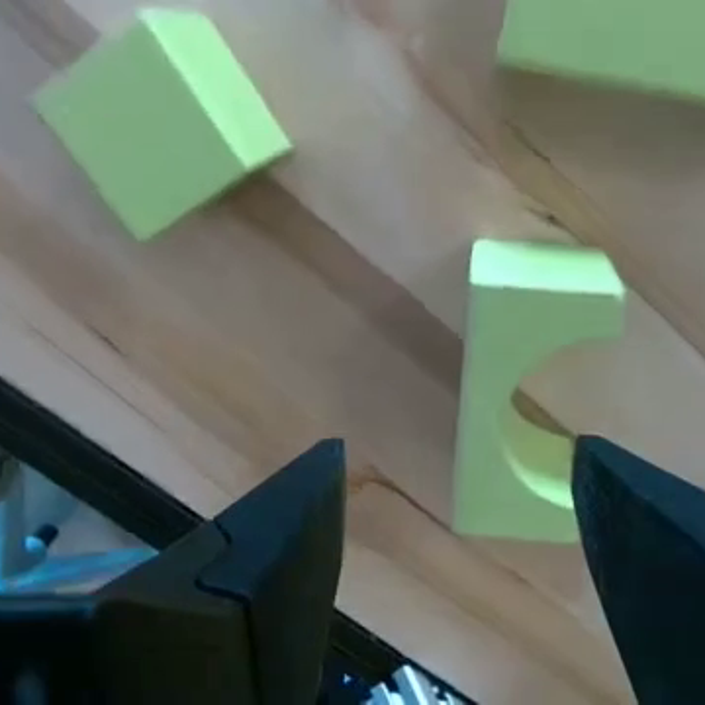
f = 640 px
If my eyes are on the yellow-green cube at column 165, row 118 and I'm where the camera is, should I glance right or left to spot the yellow-green arch at column 512, row 488?
right
If a bug swapped left and right in a detector, which object would it wrongly call the left one, the yellow-green arch at column 512, row 488 or the yellow-green cube at column 165, row 118?
the yellow-green arch
